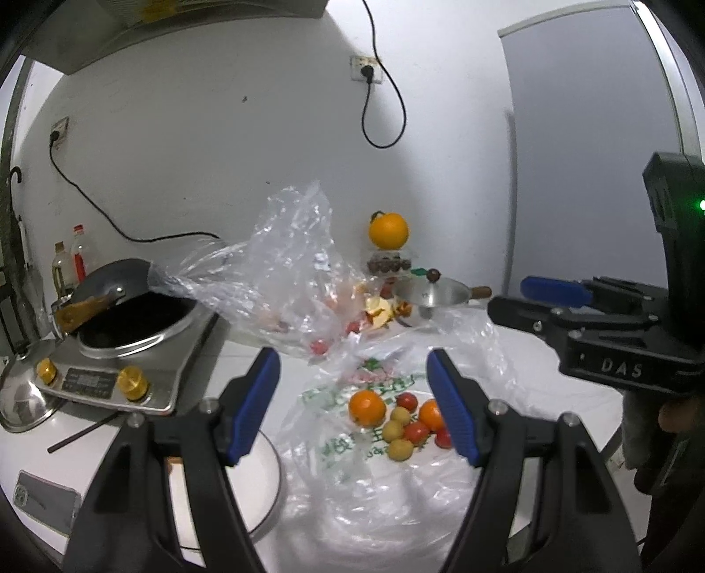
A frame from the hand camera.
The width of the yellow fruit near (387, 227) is 9.5 cm.
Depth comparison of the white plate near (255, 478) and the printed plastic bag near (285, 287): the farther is the printed plastic bag.
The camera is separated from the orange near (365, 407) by 28.2 cm.
